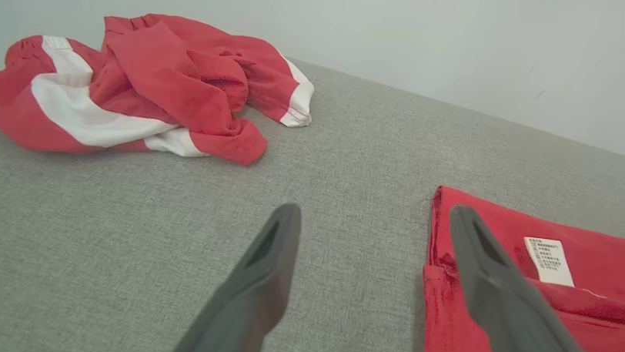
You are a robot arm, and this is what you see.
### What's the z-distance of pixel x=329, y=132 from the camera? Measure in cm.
30.9 centimeters

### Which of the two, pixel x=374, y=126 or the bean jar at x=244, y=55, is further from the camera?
Not in the image

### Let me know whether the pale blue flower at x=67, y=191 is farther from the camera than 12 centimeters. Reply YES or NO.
Not in frame

